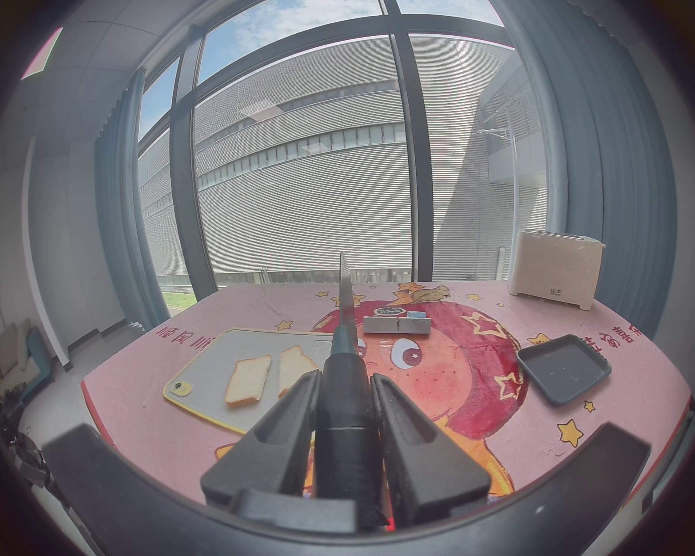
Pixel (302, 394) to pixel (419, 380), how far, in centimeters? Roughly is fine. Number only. 20
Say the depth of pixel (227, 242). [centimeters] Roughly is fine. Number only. 115
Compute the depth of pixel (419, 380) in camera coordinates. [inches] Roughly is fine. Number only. 8
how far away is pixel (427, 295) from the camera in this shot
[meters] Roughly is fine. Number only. 0.44
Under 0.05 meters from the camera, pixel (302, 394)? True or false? false
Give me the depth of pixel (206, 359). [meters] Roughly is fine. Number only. 0.27
